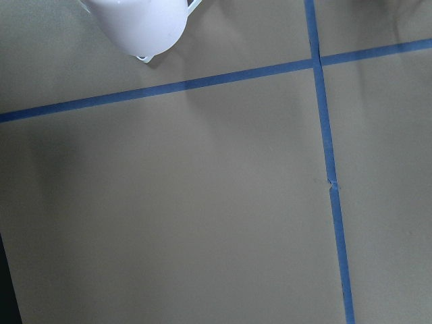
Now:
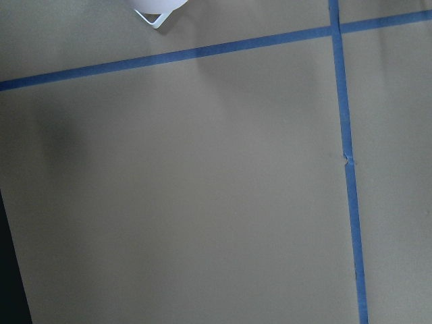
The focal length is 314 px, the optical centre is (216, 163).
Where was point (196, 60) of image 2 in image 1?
[185, 92]
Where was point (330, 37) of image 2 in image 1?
[311, 69]
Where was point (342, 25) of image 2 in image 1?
[323, 58]
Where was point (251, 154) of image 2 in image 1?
[239, 180]
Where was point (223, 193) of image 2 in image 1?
[214, 218]
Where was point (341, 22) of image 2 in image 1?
[322, 55]
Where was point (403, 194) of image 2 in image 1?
[386, 216]
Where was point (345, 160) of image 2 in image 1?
[330, 185]
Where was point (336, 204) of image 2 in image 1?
[322, 227]
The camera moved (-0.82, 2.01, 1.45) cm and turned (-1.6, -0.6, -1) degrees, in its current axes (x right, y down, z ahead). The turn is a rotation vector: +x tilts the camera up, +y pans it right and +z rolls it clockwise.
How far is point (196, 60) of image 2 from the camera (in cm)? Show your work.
Same point in image 1: (185, 92)
Lens distortion: small
Corrected for the turn = (185, 92) rotated by (1.6, 0.6, 1) degrees = (189, 82)
Disparity in y = 82 - 60 = 22 px
Pixels from centre = 82 - 163 = -81 px
Depth = (focal length × move down - pixels from centre × move ahead) / disparity = (314 × 2.01 - (-81) × 1.45) / 22 = (631.14 - (-117.45)) / 22 = 748.59 / 22 = 34.0 cm
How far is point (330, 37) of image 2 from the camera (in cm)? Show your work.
Same point in image 1: (311, 69)
Lens distortion: small
Corrected for the turn = (311, 69) rotated by (1.6, 0.6, 1) degrees = (317, 61)
Disparity in y = 61 - 37 = 24 px
Pixels from centre = 61 - 163 = -102 px
Depth = (focal length × move down - pixels from centre × move ahead) / disparity = (314 × 2.01 - (-102) × 1.45) / 24 = (631.14 - (-147.9)) / 24 = 779.04 / 24 = 32.5 cm
